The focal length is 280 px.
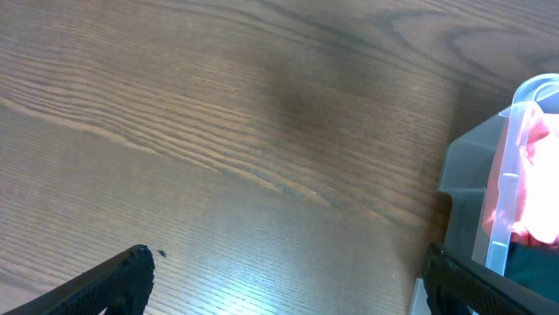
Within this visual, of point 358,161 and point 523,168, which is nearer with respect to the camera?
point 523,168

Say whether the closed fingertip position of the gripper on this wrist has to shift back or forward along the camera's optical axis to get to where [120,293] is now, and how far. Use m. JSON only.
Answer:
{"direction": "back", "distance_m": 0.017}

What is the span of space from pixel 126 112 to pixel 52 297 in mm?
352

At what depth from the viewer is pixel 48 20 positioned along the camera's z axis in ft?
1.288

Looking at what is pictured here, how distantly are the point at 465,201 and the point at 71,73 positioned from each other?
1.728 feet

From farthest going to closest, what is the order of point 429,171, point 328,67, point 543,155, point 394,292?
1. point 328,67
2. point 429,171
3. point 394,292
4. point 543,155

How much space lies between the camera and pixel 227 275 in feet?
1.075

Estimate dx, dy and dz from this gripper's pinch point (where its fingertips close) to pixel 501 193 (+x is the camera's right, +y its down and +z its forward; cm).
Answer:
(16.2, -0.8, 11.0)

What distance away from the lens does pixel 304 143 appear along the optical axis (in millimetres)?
353

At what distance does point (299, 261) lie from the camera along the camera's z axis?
1.078ft

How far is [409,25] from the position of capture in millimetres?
377

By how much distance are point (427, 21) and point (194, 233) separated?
0.408m

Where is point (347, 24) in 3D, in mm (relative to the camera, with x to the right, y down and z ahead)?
(89, -180, 380)

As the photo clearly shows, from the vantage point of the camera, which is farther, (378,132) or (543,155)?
(378,132)

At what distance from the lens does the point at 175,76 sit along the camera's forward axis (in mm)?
373

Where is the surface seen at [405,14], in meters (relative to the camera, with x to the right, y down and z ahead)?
(0.169, -0.194, 0.380)

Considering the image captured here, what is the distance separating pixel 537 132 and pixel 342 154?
0.598 ft

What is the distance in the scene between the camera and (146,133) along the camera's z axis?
1.183 ft

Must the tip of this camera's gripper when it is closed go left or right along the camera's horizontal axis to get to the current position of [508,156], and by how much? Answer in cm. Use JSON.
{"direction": "right", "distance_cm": 17.1}

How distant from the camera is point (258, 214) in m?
0.339

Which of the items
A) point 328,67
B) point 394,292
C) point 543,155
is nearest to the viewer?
point 543,155

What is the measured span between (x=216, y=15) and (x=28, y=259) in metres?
0.386

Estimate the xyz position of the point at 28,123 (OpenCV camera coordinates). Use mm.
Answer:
(-331, -45, 367)

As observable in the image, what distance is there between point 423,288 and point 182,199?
1.007 ft

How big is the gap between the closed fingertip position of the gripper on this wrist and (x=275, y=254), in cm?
24.8

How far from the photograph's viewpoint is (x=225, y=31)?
0.383m

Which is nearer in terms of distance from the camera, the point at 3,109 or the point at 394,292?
the point at 394,292
